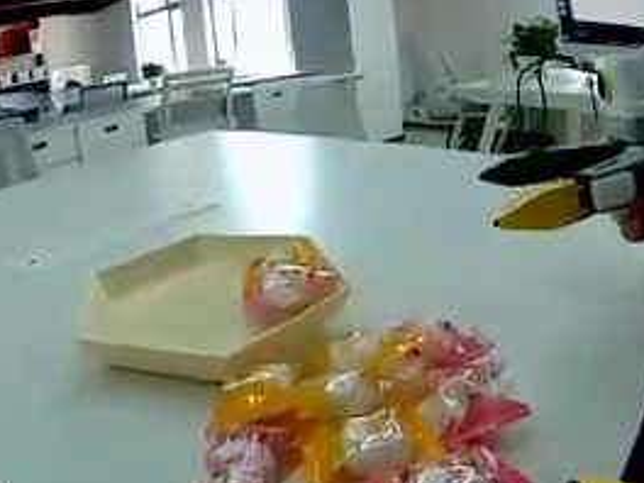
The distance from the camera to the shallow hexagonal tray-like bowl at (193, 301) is 42.3 cm.
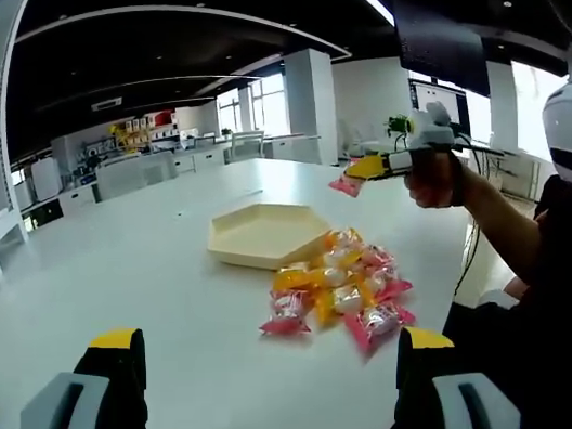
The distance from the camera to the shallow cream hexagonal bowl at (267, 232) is 42.4 cm.
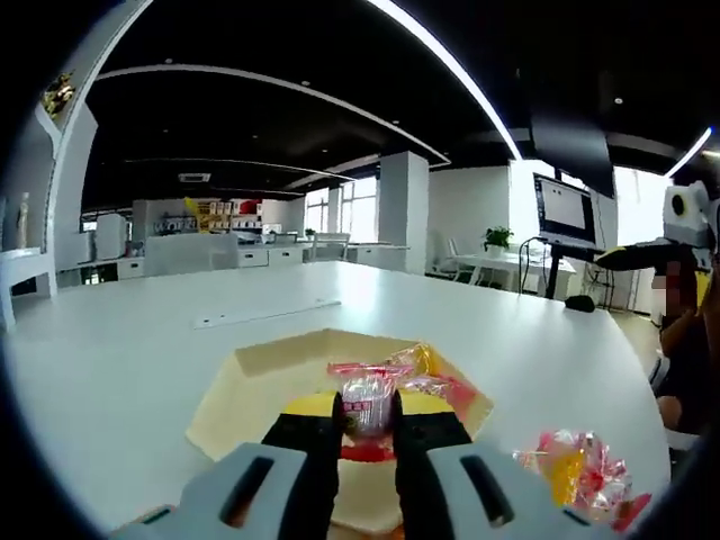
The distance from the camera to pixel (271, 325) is 34.4 cm.
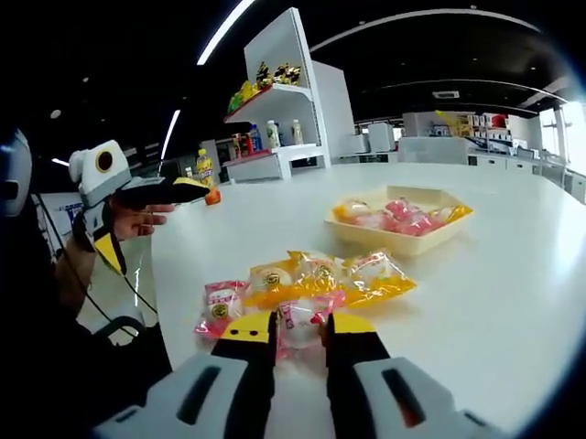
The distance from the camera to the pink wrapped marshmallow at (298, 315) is 10.7 cm.
